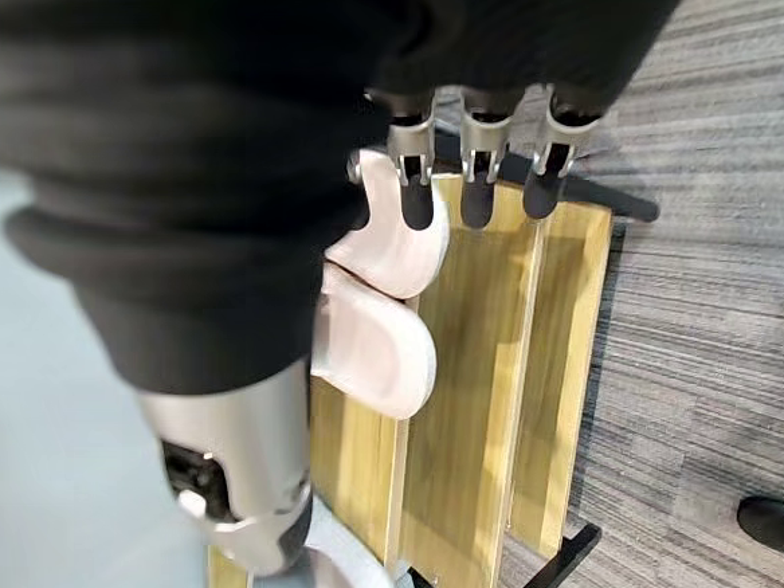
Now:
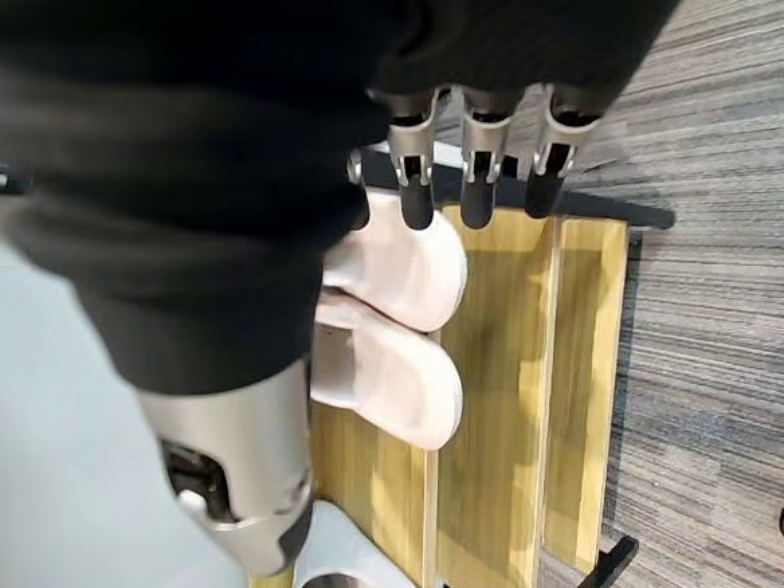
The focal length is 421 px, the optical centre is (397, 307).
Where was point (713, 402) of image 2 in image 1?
[681, 394]
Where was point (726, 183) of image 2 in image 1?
[711, 178]
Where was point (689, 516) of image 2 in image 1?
[651, 505]
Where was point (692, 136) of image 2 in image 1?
[681, 130]
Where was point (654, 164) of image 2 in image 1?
[642, 156]
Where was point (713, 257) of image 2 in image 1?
[692, 251]
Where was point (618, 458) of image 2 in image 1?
[586, 447]
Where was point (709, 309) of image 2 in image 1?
[684, 303]
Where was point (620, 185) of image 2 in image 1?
[608, 176]
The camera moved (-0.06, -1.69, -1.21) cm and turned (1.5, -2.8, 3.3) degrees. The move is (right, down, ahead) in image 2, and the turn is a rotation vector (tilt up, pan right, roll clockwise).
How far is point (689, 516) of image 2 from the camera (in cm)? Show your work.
Same point in image 1: (651, 505)
Lens distortion: small
Without the rotation = (651, 505) rotated by (-1.5, 2.8, -3.3) degrees = (695, 509)
Parallax in y = 509 - 516 = -7 px, too small to triangulate
Estimated depth ~ 63.4 cm
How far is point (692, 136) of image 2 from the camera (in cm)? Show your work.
Same point in image 1: (681, 130)
Lens distortion: small
Without the rotation = (681, 130) rotated by (-1.5, 2.8, -3.3) degrees = (698, 120)
Parallax in y = 120 - 136 = -16 px
Pixels from centre = 120 - 307 = -187 px
Depth = (focal length * move down - pixels from centre * move ahead) / parallax = (421 * (-1.69) - (-187) * (-1.21)) / (-16) = (-711.49 - 226.27) / (-16) = -937.76 / (-16) = 58.6 cm
